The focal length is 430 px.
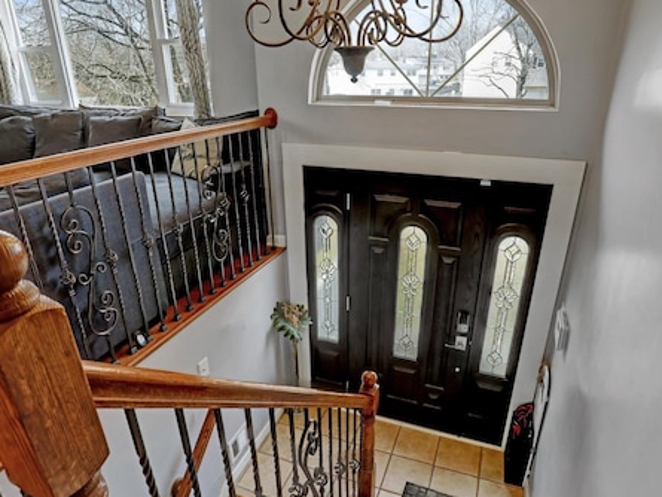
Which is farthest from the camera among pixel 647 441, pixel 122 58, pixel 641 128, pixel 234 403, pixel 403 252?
pixel 122 58

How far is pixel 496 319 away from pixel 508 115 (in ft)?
4.59

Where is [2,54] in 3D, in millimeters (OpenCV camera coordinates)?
(-3398, -2008, 4617)

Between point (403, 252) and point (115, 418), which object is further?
point (403, 252)

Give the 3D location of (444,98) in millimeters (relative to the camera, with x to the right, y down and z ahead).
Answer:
(711, -933, 2683)

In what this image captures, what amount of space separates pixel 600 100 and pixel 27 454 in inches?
108

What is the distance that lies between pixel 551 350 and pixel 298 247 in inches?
75.7

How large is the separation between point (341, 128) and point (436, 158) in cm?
67

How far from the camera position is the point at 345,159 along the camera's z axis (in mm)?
2923

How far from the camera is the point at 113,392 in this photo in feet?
2.00

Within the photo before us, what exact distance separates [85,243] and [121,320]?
1.46ft

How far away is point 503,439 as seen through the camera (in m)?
3.29

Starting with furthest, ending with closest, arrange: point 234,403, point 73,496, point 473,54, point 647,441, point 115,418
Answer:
point 473,54, point 115,418, point 647,441, point 234,403, point 73,496

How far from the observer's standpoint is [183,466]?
2.65 meters

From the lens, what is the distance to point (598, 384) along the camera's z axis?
5.29 feet

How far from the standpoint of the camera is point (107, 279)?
6.78ft

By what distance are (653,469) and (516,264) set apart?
189 centimetres

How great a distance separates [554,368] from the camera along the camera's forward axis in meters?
2.55

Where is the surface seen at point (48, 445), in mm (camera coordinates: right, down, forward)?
(-305, 213, 470)

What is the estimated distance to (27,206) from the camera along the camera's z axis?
5.57 ft

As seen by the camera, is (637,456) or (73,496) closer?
(73,496)

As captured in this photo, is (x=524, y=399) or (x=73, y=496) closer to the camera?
(x=73, y=496)

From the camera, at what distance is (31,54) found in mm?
4724
